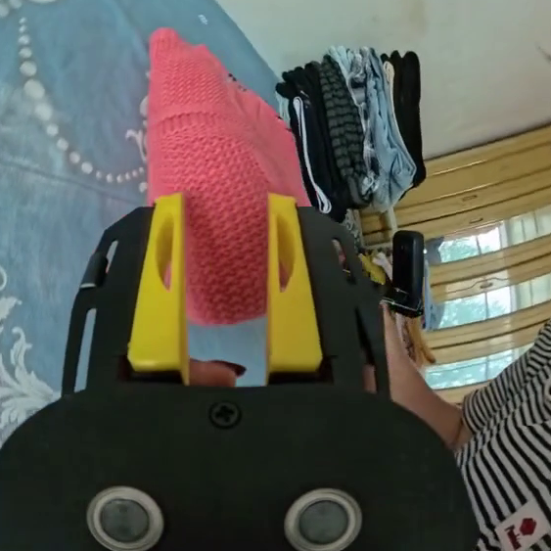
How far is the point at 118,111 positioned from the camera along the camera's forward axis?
0.237 metres

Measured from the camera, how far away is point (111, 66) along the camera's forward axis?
0.217m

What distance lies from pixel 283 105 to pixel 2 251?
83.0cm

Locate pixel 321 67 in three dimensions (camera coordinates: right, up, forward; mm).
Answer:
(169, 617, 674)

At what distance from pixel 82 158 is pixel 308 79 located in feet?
2.436

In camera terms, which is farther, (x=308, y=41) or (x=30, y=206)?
(x=308, y=41)

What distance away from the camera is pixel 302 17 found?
1.798 ft

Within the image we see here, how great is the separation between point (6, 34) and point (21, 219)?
189 mm

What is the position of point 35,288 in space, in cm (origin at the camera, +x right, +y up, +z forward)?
(-19.0, -2.3, 16.9)

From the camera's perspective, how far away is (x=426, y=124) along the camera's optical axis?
1244 millimetres

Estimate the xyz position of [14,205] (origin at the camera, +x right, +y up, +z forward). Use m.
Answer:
(-0.207, 0.044, 0.148)

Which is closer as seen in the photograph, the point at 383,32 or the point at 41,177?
the point at 41,177

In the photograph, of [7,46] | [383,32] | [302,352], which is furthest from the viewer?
[383,32]

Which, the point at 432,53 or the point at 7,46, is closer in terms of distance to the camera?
the point at 7,46

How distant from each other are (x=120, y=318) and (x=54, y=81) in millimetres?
272

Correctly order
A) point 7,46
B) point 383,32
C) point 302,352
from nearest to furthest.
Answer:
1. point 302,352
2. point 7,46
3. point 383,32

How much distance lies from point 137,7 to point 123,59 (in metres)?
0.125

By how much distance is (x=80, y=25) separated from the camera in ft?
0.546

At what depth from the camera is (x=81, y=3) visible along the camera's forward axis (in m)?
0.157

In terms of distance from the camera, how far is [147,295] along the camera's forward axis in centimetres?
7.6

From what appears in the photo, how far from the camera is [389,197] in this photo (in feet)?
2.346

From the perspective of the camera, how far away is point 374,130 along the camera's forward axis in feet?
2.009

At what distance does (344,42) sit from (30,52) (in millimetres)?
895
